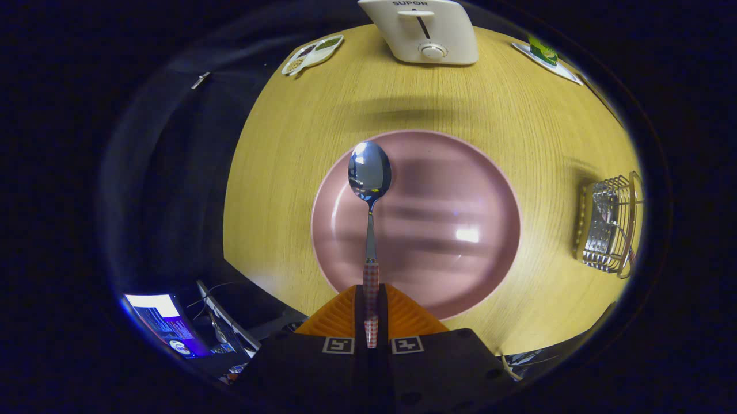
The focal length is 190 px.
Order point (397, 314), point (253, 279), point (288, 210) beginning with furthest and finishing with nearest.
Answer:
point (253, 279)
point (288, 210)
point (397, 314)

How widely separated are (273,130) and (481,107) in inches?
13.96

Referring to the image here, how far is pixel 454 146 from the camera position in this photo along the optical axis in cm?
16.2

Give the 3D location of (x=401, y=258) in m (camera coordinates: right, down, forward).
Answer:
(0.029, 0.053, 0.191)

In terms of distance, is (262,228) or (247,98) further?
(247,98)

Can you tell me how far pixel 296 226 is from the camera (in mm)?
259

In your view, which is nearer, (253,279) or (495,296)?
(495,296)

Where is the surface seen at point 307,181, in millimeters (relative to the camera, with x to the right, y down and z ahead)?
(-94, -54, 254)

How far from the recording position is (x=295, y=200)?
262 millimetres

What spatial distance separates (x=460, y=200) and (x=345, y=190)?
124 millimetres

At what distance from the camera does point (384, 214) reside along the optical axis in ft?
0.654

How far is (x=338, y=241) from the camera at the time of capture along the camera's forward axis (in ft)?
0.702

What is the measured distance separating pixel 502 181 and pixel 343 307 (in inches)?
6.85

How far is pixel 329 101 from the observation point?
247mm

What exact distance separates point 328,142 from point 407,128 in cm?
11.2

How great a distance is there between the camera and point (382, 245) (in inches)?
7.84

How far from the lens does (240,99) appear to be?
0.522 m

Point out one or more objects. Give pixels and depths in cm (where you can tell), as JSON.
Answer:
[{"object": "pink plate", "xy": [460, 189], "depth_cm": 16.9}, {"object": "small divided dish", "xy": [314, 55]}, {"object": "white toaster", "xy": [425, 31]}, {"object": "spoon", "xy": [370, 195], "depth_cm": 18.5}, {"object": "table", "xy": [277, 189], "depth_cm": 28.0}, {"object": "lit screen", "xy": [164, 319]}]
